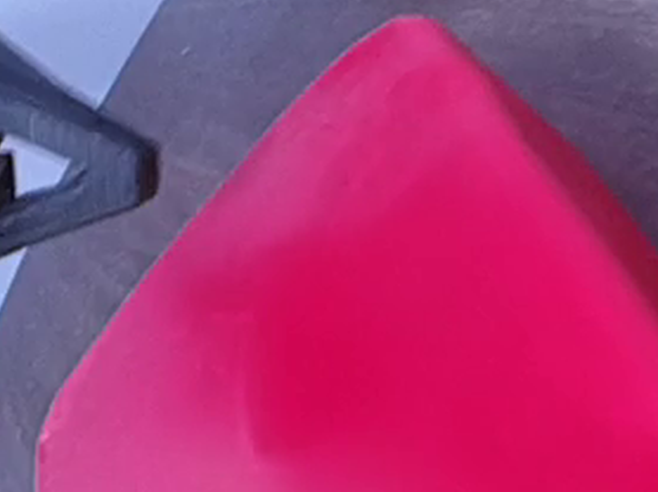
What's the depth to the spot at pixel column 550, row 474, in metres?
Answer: Roughly 0.100 metres from the viewpoint.
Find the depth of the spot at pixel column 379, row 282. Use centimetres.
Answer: Depth: 14.2 centimetres.
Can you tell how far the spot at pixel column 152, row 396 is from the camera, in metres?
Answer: Estimated at 0.189 metres.
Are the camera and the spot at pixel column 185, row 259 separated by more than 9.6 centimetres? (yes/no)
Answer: yes
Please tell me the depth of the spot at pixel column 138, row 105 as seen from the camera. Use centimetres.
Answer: The spot at pixel column 138, row 105 sits about 51.2 centimetres away.
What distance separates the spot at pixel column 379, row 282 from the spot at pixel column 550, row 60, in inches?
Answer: ~5.2 inches
